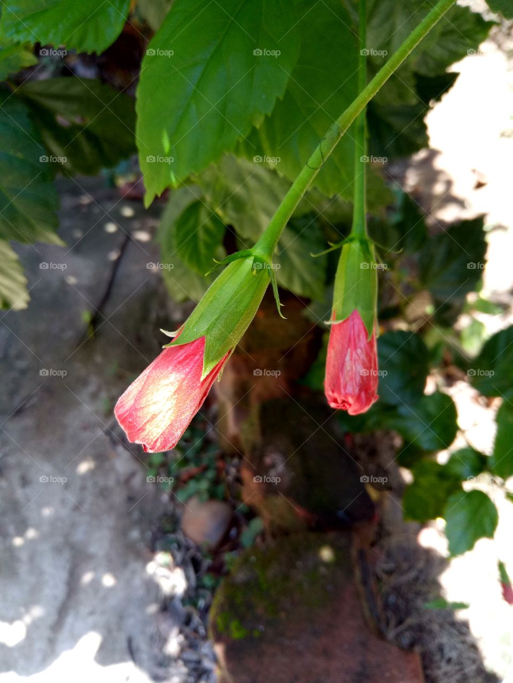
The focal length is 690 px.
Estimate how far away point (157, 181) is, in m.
0.198
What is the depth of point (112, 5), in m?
0.196
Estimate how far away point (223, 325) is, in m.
0.170
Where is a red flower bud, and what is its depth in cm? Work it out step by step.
Pixel: (166, 397)
Endpoints: (132, 442), (204, 338)
Size in the image = sqrt((204 - 132)**2 + (442 - 338)**2) = 126 px
True size ~ 3.1 cm
Depth = focal length * true size / size in the image = 690 * 3.1 / 126 = 17.0 cm
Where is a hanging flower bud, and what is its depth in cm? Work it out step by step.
Pixel: (192, 358)
Endpoints: (134, 442), (261, 260)
Size in the image = sqrt((261 - 134)**2 + (442 - 260)**2) = 222 px
True size ~ 5.4 cm
Depth = focal length * true size / size in the image = 690 * 5.4 / 222 = 16.8 cm
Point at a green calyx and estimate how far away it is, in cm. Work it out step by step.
Pixel: (226, 310)
Endpoints: (202, 378), (256, 256)
Size in the image = sqrt((256 - 202)**2 + (378 - 256)**2) = 133 px
True size ~ 3.3 cm
Depth = focal length * true size / size in the image = 690 * 3.3 / 133 = 17.1 cm
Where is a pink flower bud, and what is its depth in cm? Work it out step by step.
Pixel: (351, 367)
Endpoints: (351, 414), (353, 311)
Size in the image = sqrt((353 - 351)**2 + (414 - 311)**2) = 103 px
True size ~ 3.0 cm
Depth = focal length * true size / size in the image = 690 * 3.0 / 103 = 20.1 cm
